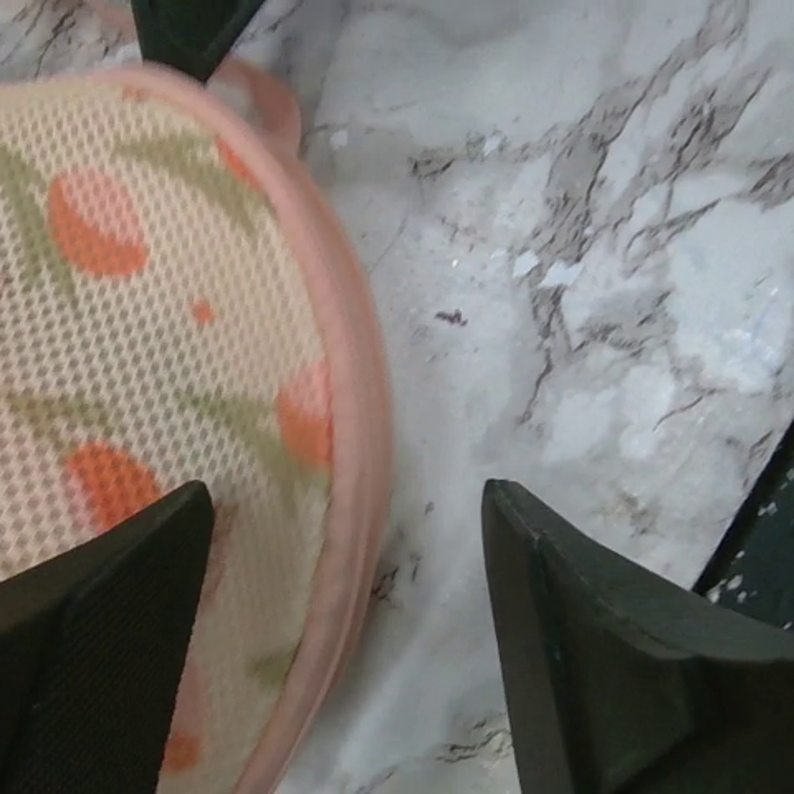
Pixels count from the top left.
Q1. For the slowest grab of the peach laundry bag at 25,321, should the gripper parked at the left or right edge of the picture be used?
1. left
2. right
A1. 2

Q2. When the pink strap at 273,100 is dragged toward the photo's centre, which side of it leads, right or left?
1. right
2. left
A2. 1

